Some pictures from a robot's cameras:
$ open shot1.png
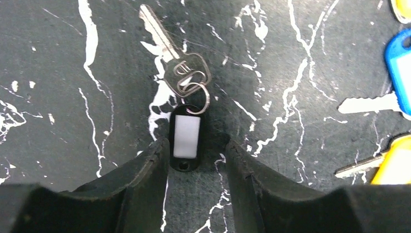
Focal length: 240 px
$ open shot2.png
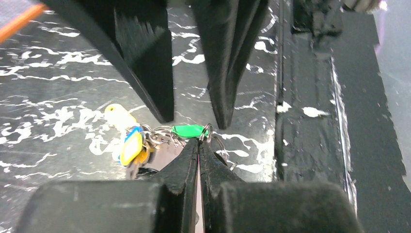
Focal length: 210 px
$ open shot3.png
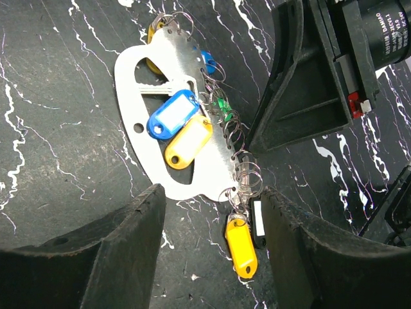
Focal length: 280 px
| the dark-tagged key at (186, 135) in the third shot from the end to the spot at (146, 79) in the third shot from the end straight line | 4 cm. |
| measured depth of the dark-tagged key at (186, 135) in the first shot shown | 15 cm. |
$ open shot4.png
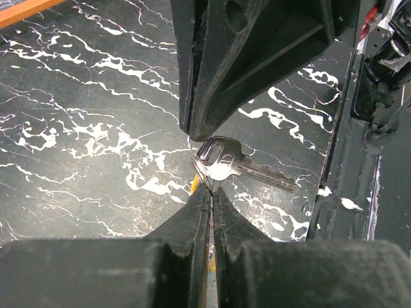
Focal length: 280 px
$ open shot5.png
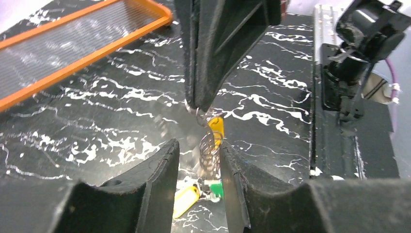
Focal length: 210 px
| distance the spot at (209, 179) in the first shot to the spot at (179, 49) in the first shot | 9 cm. |
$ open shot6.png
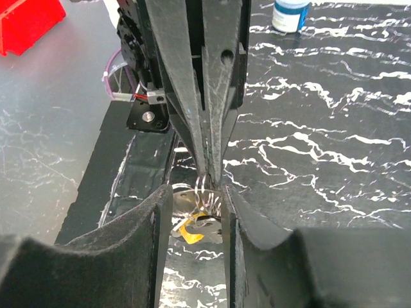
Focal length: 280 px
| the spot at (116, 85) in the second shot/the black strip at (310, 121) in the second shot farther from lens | The spot at (116, 85) in the second shot. |
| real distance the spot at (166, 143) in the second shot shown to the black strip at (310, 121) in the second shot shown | 17 cm. |
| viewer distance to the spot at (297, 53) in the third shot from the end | 13 cm. |
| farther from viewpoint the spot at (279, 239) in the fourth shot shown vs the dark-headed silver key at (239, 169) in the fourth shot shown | The spot at (279, 239) in the fourth shot shown. |
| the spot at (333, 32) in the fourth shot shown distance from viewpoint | 11 cm. |
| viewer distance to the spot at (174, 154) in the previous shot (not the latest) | 12 cm. |
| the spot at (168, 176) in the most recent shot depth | 40 cm. |
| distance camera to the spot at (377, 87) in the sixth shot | 46 cm. |
